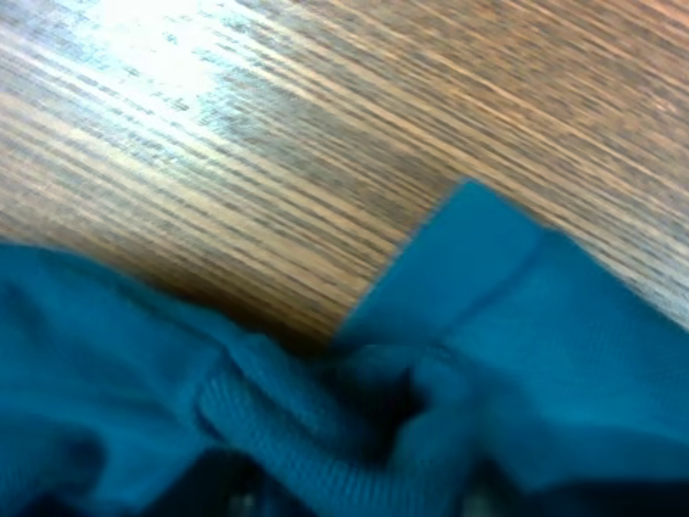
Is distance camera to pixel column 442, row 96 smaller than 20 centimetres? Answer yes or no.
Yes.
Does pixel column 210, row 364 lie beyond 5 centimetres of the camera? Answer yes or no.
Yes.
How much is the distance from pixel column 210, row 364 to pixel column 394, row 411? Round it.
roughly 4 centimetres
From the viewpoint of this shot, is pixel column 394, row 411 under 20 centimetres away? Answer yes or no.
Yes.
